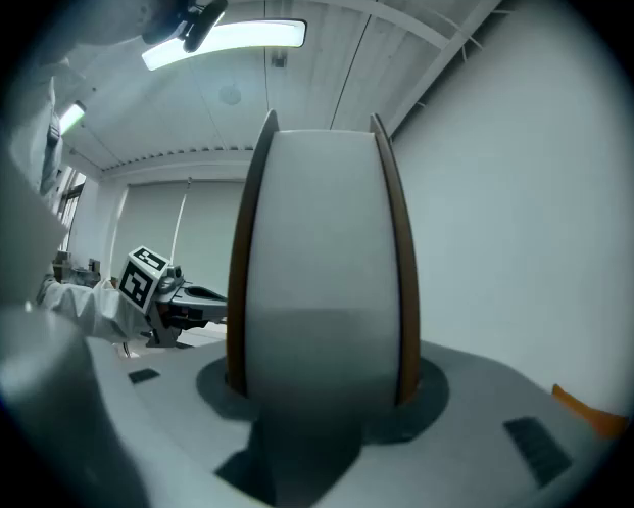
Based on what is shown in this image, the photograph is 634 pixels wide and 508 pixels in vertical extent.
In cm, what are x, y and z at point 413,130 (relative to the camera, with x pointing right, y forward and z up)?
(90.9, 106.7, 115.8)

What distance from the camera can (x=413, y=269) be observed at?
5.8 cm

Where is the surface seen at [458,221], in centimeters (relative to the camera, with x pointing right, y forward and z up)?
(86.3, 73.0, 19.8)

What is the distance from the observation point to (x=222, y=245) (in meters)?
1.84

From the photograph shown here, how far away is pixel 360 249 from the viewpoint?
0.06m

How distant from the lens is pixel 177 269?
0.706 feet

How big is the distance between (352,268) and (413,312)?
0.103ft

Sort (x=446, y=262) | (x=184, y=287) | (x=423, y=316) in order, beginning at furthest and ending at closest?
(x=423, y=316) → (x=446, y=262) → (x=184, y=287)

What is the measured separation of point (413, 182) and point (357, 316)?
4.941 feet

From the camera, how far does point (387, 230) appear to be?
2.55 inches

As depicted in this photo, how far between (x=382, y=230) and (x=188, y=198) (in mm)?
2766

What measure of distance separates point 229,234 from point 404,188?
6.905ft

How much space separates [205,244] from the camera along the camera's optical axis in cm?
180.8

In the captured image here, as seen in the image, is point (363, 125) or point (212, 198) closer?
point (363, 125)

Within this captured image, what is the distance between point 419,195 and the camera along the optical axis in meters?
1.08

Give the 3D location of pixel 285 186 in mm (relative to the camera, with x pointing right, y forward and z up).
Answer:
(-15, 69, 32)

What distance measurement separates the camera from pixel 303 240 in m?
0.06

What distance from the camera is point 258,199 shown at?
0.223 ft

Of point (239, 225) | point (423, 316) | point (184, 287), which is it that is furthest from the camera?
point (423, 316)

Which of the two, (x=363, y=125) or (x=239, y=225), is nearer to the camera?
(x=239, y=225)

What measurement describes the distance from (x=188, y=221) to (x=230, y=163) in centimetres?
101.7

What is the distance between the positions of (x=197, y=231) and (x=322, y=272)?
2428mm

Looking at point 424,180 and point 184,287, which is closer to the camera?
point 184,287
